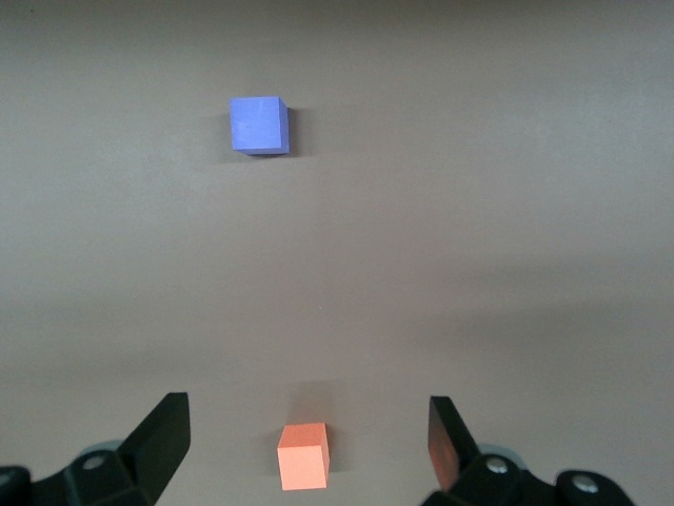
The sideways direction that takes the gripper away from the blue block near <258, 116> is right.
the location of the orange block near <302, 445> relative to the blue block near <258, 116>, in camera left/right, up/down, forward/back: 5 centimetres right, 42 centimetres down and 7 centimetres forward
